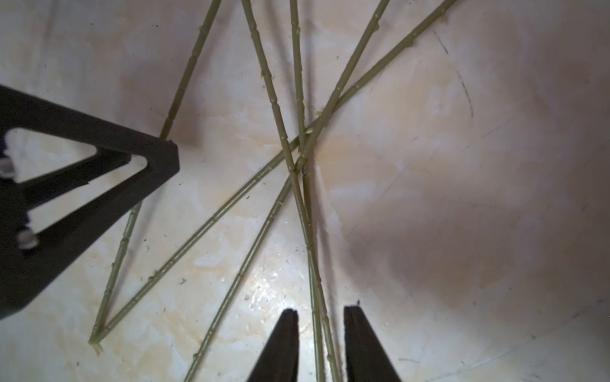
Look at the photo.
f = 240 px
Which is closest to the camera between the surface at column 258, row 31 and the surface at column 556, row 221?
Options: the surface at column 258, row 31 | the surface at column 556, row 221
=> the surface at column 556, row 221
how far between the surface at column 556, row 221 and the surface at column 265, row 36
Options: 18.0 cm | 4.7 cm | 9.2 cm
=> 18.0 cm
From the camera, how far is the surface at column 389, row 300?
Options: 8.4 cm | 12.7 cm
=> 12.7 cm
